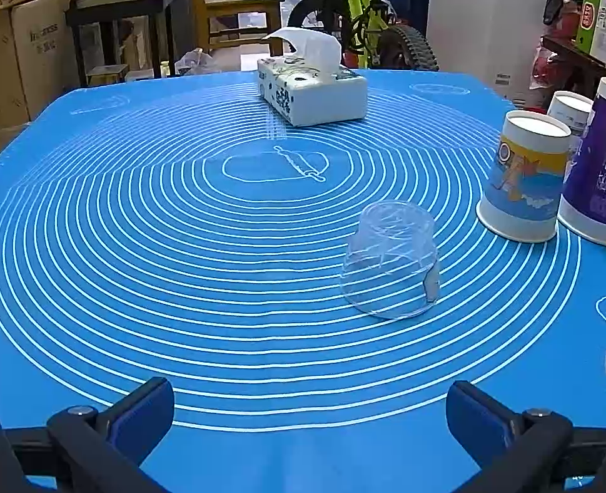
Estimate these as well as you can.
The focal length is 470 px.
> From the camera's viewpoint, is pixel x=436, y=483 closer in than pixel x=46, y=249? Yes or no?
yes
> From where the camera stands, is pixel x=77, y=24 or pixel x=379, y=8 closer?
pixel x=77, y=24
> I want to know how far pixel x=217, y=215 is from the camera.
about 35.5 centimeters
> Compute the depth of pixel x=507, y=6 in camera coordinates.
about 124.0 centimeters
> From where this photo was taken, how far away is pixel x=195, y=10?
about 182.6 centimeters
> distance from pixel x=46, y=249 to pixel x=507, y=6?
about 145.9 centimeters
